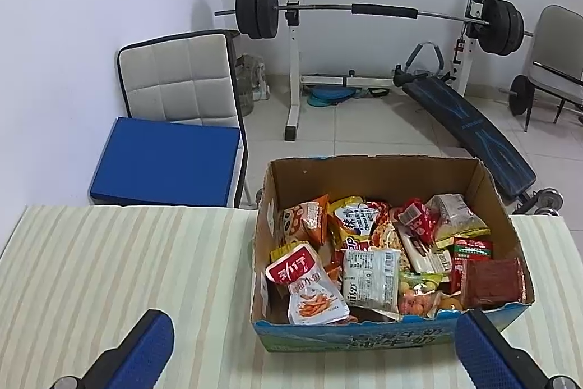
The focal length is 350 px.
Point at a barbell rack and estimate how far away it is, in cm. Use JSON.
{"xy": [378, 10], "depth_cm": 154.4}
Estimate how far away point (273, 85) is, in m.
2.281
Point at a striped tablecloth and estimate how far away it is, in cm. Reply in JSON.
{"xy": [114, 279], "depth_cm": 51.0}
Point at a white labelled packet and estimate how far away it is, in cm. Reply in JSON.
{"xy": [372, 285], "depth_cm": 43.9}
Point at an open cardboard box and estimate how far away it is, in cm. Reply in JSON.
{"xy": [372, 173], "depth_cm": 53.1}
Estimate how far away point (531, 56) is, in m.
1.802
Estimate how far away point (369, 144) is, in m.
1.878
